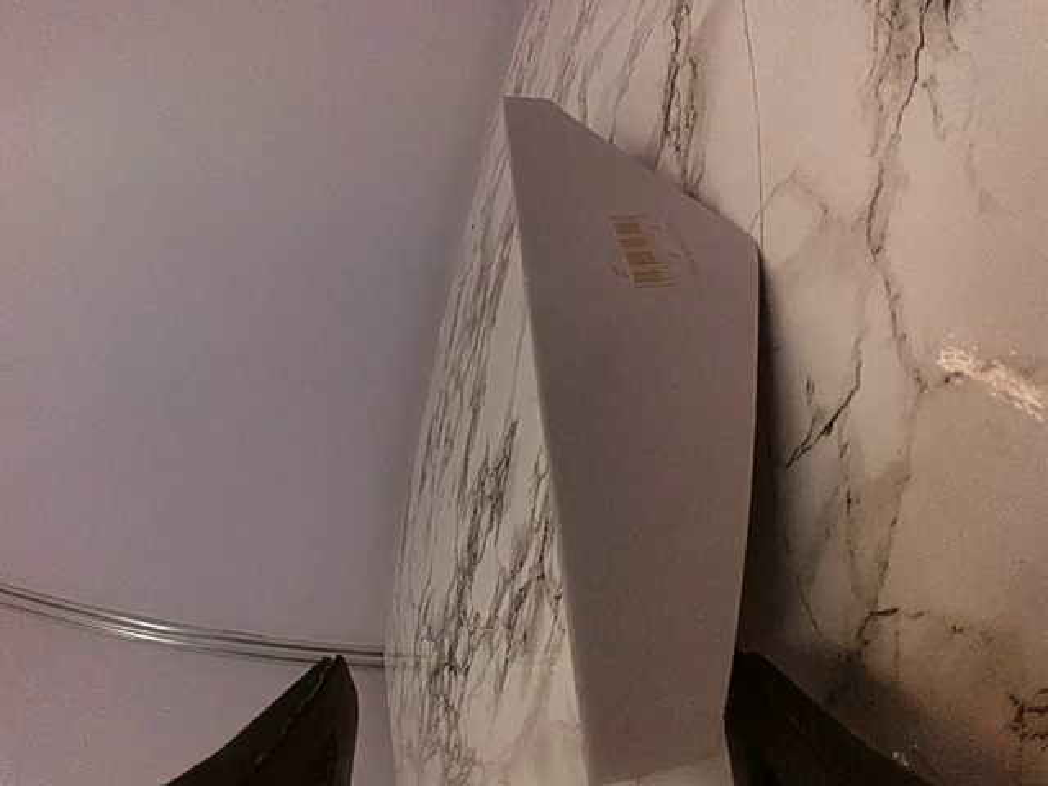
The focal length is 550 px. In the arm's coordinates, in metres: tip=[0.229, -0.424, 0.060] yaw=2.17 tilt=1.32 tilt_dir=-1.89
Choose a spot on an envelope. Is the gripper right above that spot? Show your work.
Envelope: at (647, 490)
Going straight down, the gripper lands at: (742, 671)
Offset right in the picture ≈ 0.022 m, ignoring height (the point only appears left of the landing spot because of the viewpoint)
Offset up in the picture ≈ 0.034 m
Picture right, in the arm's axes = (cos(yaw), sin(yaw)) = (cos(2.17), sin(2.17)) = (-0.564, 0.826)
Picture up, in the arm's axes = (-sin(yaw), cos(yaw)) = (-0.826, -0.564)
Move = offset right · picture right + offset up · picture up = 0.022 · (-0.564, 0.826) + 0.034 · (-0.826, -0.564) = (-0.040, -0.001) m
Target = tip + move = (0.229, -0.424) + (-0.040, -0.001) = (0.189, -0.425) m
Distance to move = √((-0.040)² + (-0.001)²) = 0.040 m
Lined up (within 0.02 m)? 0.040 ≥ 0.02, so no
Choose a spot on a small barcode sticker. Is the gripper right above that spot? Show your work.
Small barcode sticker: at (644, 252)
Going straight down, the gripper lands at: (742, 671)
Offset right in the picture ≈ 0.018 m, ignoring height (the point only appears left of the landing spot because of the viewpoint)
Offset up in the picture ≈ 0.094 m
Picture right, in the arm's axes = (cos(yaw), sin(yaw)) = (cos(2.17), sin(2.17)) = (-0.564, 0.826)
Picture up, in the arm's axes = (-sin(yaw), cos(yaw)) = (-0.826, -0.564)
Move = offset right · picture right + offset up · picture up = 0.018 · (-0.564, 0.826) + 0.094 · (-0.826, -0.564) = (-0.088, -0.038) m
Target = tip + move = (0.229, -0.424) + (-0.088, -0.038) = (0.141, -0.462) m
Distance to move = √((-0.088)² + (-0.038)²) = 0.096 m
Lined up (within 0.02 m)? 0.096 ≥ 0.02, so no
